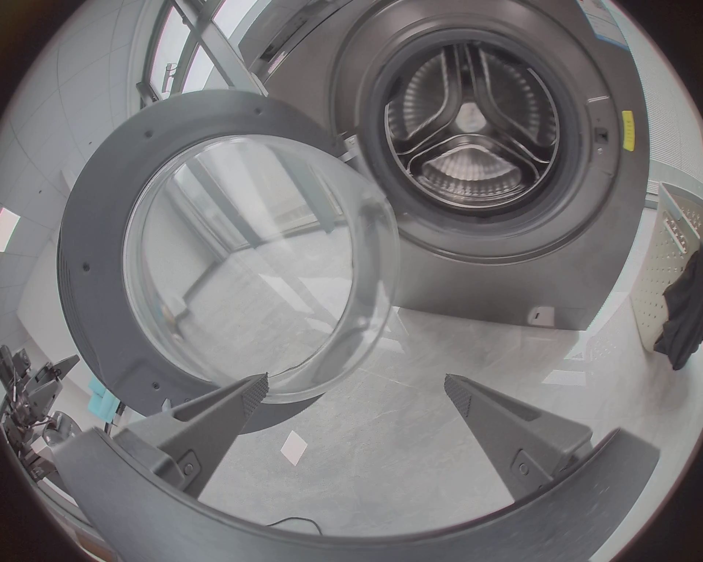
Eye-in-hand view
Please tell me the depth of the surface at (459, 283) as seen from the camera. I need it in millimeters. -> Somewhere near 414 millimeters.
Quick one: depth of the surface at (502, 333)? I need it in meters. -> 0.426 meters from the camera.
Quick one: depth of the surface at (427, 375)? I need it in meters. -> About 0.461 meters from the camera.
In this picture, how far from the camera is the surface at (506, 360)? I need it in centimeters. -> Close to 37.6 centimeters.
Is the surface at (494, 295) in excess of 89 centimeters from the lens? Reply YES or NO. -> NO
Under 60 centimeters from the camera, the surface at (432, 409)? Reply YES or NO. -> YES
